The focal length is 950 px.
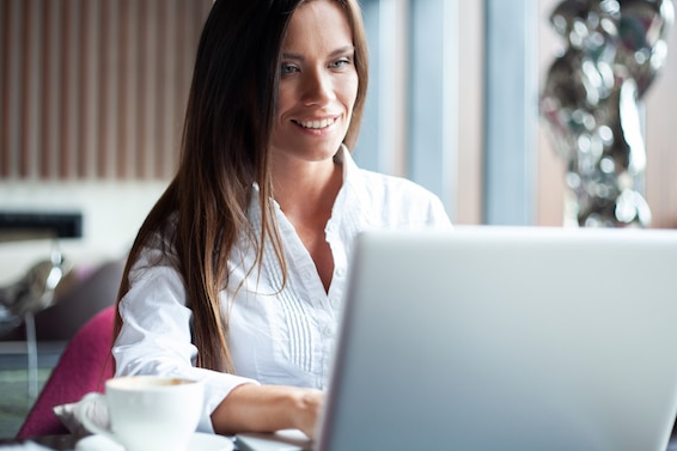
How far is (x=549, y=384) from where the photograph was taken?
2.48 feet

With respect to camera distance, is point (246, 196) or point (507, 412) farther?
point (246, 196)

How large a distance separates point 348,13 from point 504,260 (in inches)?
33.7

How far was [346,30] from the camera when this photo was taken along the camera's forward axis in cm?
148

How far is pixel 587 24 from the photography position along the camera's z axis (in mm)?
2225

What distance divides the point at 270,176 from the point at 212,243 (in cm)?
17

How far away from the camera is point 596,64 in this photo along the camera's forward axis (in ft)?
7.23

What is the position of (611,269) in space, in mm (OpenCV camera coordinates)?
(214, 35, 748)

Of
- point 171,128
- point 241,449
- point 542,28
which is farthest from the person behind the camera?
point 171,128

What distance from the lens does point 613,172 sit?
7.19ft

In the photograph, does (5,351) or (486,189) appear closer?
(5,351)

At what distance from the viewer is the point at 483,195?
17.9 ft

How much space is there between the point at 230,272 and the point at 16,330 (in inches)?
117

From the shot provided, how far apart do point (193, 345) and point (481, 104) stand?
4.43m

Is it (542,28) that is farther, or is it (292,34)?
(542,28)

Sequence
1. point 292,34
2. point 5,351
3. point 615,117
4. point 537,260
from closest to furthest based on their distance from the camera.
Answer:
point 537,260 < point 292,34 < point 615,117 < point 5,351

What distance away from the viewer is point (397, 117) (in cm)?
655

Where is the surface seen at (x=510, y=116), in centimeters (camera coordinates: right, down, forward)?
(93, -59, 520)

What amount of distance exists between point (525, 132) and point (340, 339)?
15.2 ft

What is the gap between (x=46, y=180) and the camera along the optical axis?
764 cm

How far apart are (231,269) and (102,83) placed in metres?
6.65

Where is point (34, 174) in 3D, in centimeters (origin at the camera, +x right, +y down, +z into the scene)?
(-243, -41, 760)

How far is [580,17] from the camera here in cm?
224
